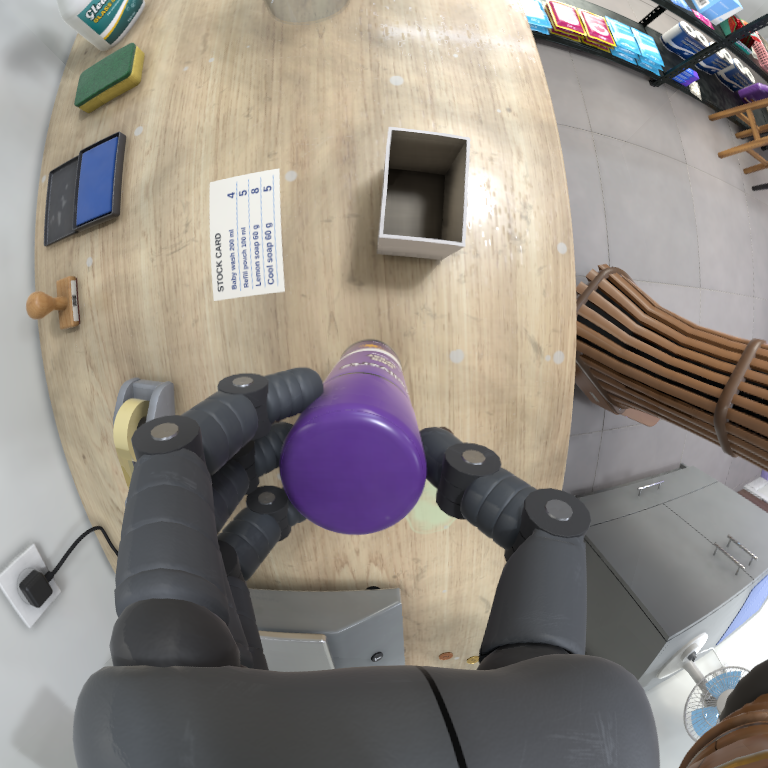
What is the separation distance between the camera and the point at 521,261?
1.046ft

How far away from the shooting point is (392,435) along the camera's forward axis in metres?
0.098

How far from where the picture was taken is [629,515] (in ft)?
3.515

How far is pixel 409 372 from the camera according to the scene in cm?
34.1

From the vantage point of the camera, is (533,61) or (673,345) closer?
(533,61)

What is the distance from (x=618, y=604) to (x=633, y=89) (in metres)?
2.147

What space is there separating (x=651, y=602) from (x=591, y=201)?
4.608 feet

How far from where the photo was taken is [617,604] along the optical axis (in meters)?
0.779

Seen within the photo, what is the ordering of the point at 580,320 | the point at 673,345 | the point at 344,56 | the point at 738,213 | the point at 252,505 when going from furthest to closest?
the point at 738,213, the point at 580,320, the point at 673,345, the point at 344,56, the point at 252,505

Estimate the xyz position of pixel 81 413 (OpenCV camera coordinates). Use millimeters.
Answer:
(-395, 38, 335)

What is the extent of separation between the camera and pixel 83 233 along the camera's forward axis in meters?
0.285

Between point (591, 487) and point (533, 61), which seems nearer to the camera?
point (533, 61)

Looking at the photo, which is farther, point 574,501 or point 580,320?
point 580,320

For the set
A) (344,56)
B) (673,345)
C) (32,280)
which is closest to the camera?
(344,56)

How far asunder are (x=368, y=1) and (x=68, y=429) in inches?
26.41

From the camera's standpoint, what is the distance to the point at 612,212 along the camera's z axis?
1.081m

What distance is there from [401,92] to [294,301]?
0.249 m

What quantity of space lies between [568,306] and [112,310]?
50.7 centimetres

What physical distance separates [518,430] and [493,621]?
12.71 inches

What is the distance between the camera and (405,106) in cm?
27.7

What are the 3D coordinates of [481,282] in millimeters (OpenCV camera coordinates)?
(95, -99, 323)

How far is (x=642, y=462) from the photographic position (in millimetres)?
1346

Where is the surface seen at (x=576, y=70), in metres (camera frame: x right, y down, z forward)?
(0.841, -1.370, 0.919)
